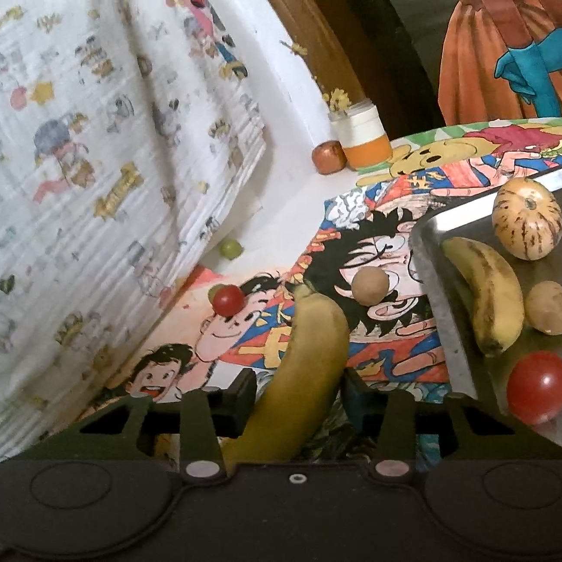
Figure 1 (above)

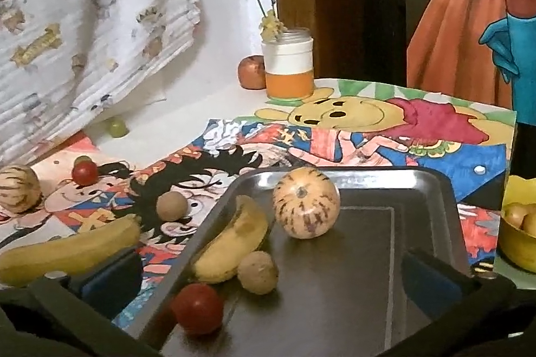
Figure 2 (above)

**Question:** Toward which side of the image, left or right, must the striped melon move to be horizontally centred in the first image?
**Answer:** Left

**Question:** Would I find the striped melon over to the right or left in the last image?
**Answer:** Left

